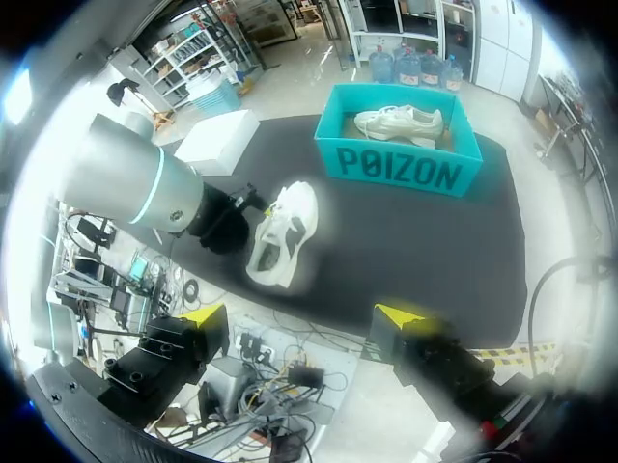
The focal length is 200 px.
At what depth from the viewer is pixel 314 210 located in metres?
0.53

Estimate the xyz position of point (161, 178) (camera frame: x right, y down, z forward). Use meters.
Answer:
(-0.149, -0.059, 0.173)

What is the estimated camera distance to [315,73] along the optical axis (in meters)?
2.23

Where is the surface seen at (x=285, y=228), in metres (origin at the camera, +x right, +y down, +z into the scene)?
(-0.040, -0.014, 0.475)

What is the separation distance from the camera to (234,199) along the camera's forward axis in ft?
1.08

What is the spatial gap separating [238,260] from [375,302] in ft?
1.29

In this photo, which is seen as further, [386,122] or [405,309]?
[386,122]

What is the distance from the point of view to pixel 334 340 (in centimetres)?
103.5

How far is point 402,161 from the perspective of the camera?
0.41 m

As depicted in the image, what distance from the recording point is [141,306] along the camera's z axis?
1.46m

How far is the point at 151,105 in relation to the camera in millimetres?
3074

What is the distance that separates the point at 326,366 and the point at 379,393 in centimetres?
38.0

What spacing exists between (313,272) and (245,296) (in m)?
0.20

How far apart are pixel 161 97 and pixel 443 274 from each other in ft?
19.07

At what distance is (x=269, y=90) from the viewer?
2382mm

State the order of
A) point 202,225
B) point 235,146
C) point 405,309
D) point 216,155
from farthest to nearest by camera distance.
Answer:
point 235,146 → point 216,155 → point 405,309 → point 202,225

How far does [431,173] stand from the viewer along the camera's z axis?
404mm

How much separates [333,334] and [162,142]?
14.418 ft

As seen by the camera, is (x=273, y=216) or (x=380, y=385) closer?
(x=273, y=216)

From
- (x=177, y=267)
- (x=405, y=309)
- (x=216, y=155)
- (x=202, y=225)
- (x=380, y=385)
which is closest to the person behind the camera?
(x=202, y=225)

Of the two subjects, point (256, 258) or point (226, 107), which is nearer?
point (256, 258)

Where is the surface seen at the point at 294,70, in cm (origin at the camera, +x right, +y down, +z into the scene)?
(-13.3, -258.4, 246.1)

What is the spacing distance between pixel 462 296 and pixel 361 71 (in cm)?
282.7
